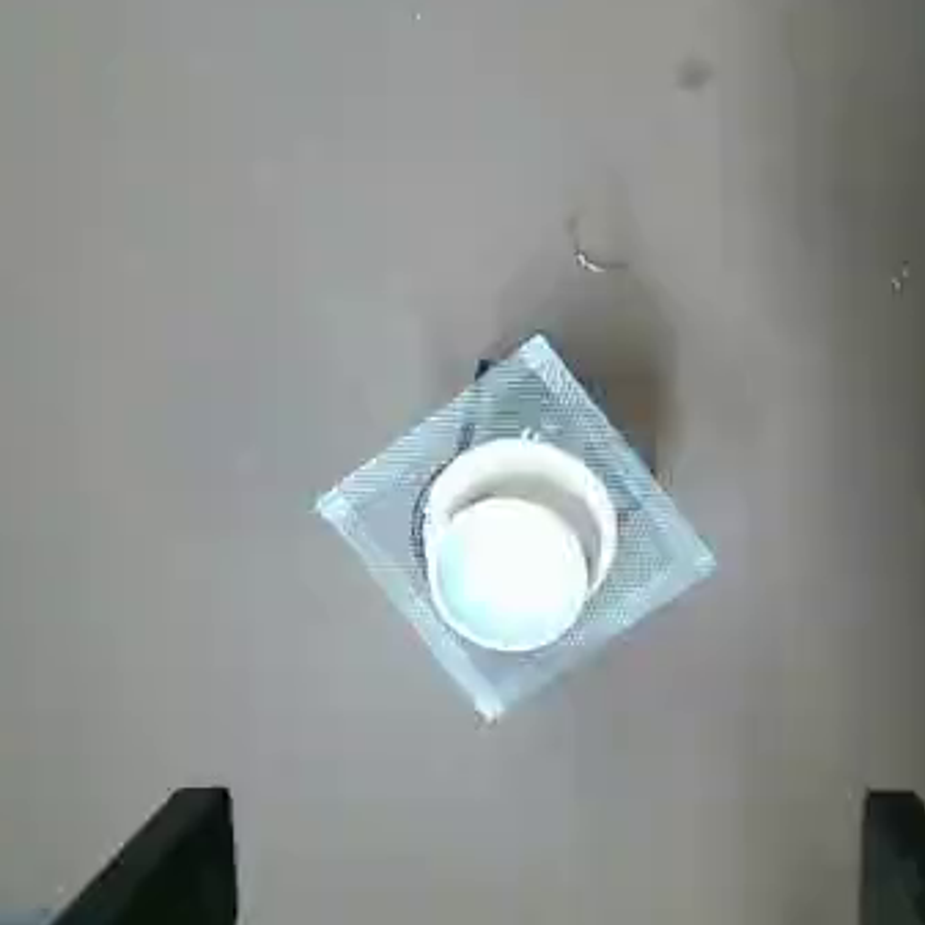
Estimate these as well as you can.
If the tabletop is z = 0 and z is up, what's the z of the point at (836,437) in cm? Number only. 0.0
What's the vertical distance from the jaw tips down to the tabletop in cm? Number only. 43.2
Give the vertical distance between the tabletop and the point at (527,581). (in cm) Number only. 15.3
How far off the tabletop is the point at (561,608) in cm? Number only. 15.4
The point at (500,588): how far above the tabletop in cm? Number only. 15.3
